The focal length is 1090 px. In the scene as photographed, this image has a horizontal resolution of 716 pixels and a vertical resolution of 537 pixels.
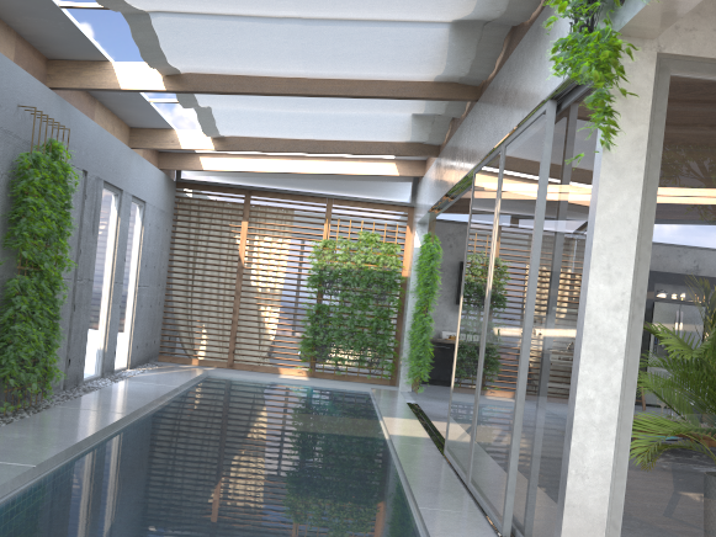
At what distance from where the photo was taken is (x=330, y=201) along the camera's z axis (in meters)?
18.7

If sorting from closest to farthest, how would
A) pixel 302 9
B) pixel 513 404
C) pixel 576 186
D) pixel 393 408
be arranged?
1. pixel 576 186
2. pixel 513 404
3. pixel 302 9
4. pixel 393 408

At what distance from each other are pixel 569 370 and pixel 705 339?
2.61 ft

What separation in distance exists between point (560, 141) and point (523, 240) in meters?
0.76

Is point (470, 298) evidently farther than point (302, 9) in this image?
Yes

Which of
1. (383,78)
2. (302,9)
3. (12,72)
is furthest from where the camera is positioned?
(383,78)

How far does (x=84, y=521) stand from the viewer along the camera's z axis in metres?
6.22

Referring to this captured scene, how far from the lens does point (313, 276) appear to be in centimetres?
1842

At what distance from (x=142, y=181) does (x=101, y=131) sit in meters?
2.85

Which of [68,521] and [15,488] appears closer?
[68,521]

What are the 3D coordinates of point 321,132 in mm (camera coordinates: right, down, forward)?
(-469, -1721, 13925)

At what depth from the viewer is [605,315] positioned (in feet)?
16.9

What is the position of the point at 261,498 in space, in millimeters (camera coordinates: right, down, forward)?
(-666, 1592, 7507)

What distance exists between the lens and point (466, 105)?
461 inches

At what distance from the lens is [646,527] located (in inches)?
205

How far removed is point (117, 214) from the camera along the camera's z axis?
14.3 m

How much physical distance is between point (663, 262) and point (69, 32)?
619 centimetres

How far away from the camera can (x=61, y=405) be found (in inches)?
428

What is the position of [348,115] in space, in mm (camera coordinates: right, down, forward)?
(-120, -1849, 13285)

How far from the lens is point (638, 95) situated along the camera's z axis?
5079mm

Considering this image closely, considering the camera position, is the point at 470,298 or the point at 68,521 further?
the point at 470,298

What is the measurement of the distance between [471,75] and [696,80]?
4881 millimetres

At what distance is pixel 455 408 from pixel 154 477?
3134 mm
